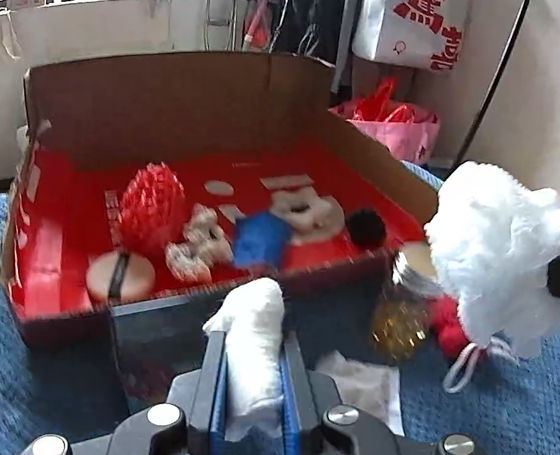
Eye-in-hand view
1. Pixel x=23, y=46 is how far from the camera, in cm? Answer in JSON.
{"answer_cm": 131.9}
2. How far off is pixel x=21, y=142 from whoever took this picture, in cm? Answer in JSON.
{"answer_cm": 141.6}
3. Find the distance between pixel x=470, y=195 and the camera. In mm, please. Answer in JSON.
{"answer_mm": 151}
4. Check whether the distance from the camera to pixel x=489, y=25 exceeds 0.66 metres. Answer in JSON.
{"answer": true}
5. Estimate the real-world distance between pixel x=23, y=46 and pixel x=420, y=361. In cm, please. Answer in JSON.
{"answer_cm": 190.7}
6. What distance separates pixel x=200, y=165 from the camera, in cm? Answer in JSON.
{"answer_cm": 45.8}
